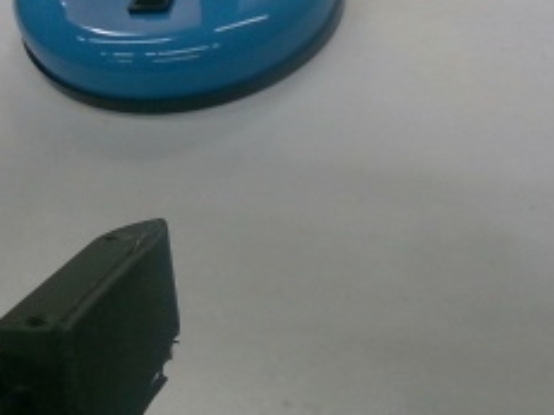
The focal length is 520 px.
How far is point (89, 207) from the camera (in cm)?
17.9
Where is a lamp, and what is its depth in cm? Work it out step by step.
Pixel: (178, 25)
Edge pixels: (22, 38), (327, 38)
Size in pixels = 327 − 22 = 305 px
Real size ≈ 12.1 cm
Depth = focal length × real size / size in pixels = 520 × 12.1 / 305 = 20.6 cm
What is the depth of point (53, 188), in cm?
18.4
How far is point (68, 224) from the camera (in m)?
0.175
